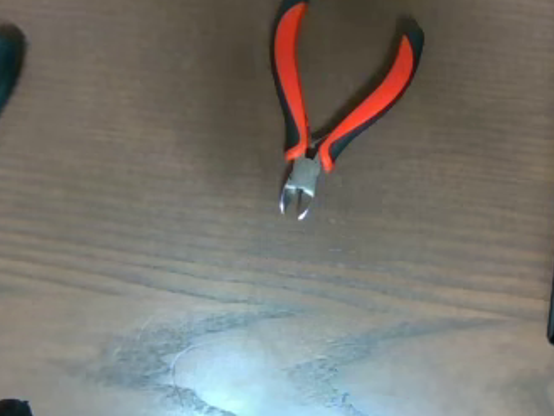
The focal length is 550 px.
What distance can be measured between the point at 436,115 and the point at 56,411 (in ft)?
0.80

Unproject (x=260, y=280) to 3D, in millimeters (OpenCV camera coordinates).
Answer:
(-8, 37, 276)

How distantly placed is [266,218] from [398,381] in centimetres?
10.8

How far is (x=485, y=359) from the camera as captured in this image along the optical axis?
0.900 feet

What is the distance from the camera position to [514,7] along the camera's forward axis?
0.28 metres

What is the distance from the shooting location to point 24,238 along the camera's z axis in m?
0.28

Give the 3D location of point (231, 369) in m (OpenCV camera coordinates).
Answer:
(-0.023, 0.082, 0.276)

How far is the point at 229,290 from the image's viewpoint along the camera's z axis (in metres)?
0.28

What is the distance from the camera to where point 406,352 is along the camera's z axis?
27.5cm

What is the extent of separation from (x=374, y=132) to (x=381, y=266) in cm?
6.8

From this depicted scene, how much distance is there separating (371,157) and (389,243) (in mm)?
44

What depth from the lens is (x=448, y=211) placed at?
0.28 meters

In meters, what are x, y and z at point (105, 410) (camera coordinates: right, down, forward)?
(-0.087, 0.103, 0.276)

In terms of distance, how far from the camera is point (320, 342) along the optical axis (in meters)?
0.28

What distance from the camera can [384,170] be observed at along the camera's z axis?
0.905ft

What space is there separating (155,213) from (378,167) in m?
0.11

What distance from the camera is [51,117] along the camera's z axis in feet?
0.91

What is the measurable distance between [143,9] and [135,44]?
0.058 ft
